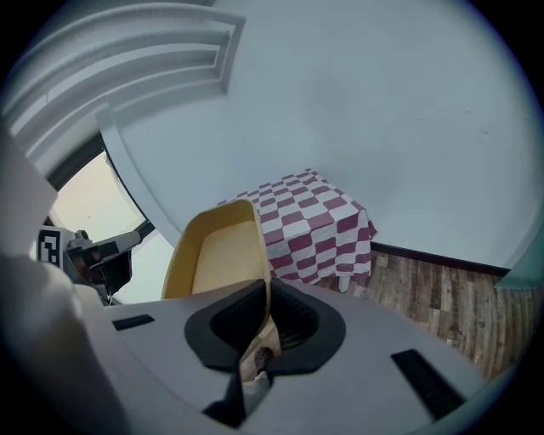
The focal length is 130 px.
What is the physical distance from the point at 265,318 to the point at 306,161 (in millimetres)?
939

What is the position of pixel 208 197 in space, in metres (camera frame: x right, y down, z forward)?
(-0.495, -0.146, 0.960)

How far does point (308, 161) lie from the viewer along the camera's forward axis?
847 millimetres

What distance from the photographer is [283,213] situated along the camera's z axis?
0.535m

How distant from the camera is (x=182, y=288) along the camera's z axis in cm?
13.6

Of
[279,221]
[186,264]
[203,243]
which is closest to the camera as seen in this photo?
[186,264]

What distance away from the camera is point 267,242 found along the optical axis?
1.398 feet

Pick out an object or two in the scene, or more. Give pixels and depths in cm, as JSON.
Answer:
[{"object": "container", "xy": [217, 251], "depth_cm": 17.4}]

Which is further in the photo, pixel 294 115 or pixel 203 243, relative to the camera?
pixel 294 115

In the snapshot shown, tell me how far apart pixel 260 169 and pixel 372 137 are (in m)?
0.830

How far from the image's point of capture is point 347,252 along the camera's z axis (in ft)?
1.605

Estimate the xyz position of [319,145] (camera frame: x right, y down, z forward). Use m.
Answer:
(0.310, -0.454, 0.743)

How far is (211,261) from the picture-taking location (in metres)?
0.165

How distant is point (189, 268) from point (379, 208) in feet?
3.361

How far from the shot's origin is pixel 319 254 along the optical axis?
1.567ft

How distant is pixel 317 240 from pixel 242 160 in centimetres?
93.2

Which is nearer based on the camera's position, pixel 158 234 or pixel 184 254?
pixel 184 254

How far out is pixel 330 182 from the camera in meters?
0.844
